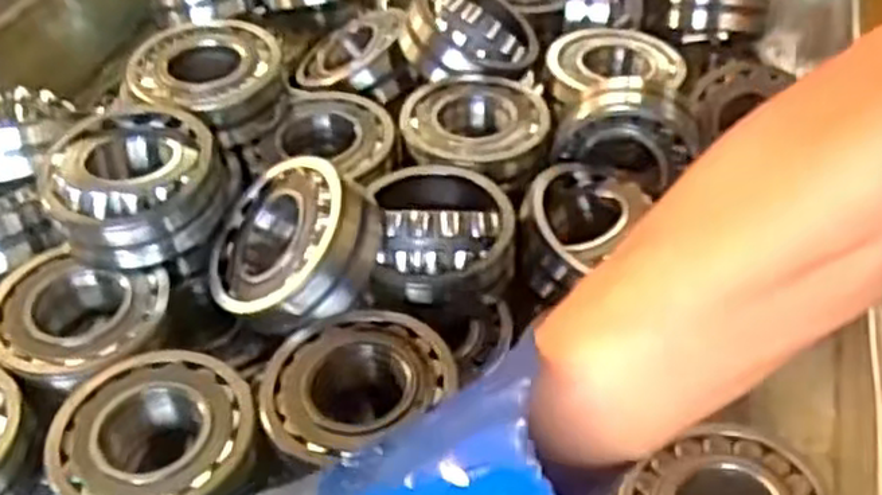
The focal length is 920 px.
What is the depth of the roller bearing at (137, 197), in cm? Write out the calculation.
Endpoints: (37, 183), (237, 183)
True size ≈ 14.0 cm
Apparent size = 237 - 37 = 200 px
Depth = focal length · true size / apparent size = 920 · 14.0 / 200 = 64.4 cm
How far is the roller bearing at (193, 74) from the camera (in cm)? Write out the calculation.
Endpoints: (122, 84), (283, 84)
True size ≈ 12.9 cm
Apparent size = 283 - 122 = 161 px
Depth = focal length · true size / apparent size = 920 · 12.9 / 161 = 73.7 cm
